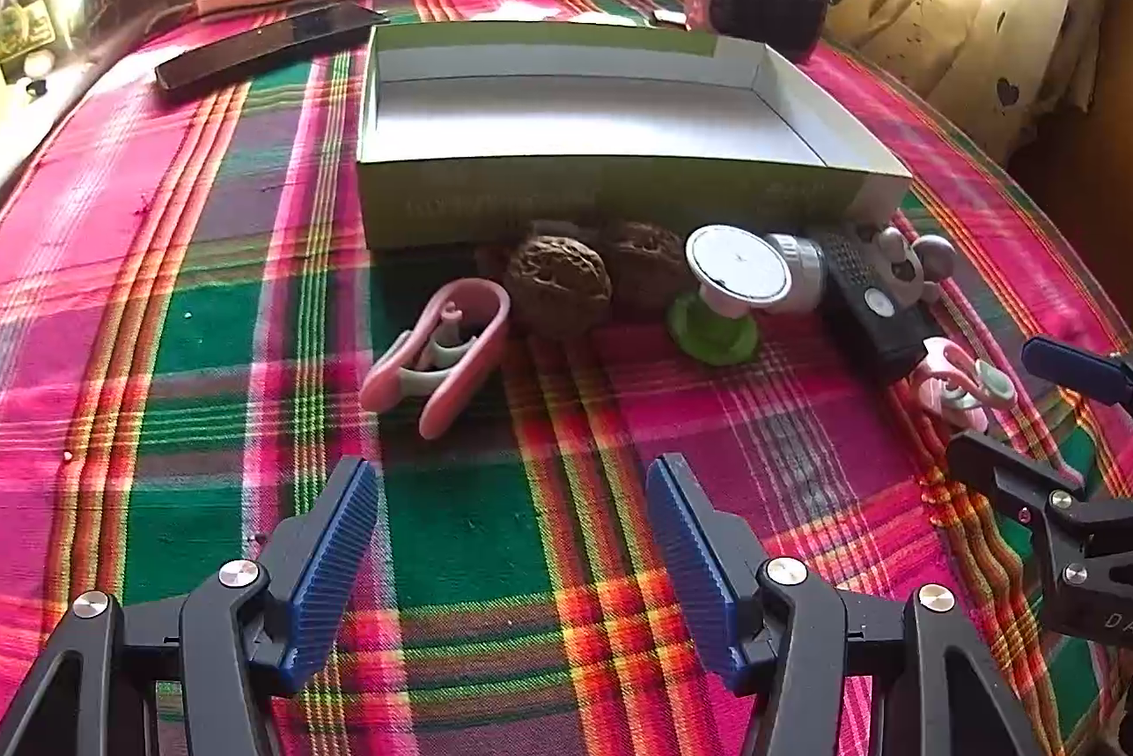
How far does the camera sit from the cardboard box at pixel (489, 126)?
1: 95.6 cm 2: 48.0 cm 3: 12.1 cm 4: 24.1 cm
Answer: 4
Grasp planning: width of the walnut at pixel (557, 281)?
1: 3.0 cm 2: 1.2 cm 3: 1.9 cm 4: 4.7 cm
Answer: 1
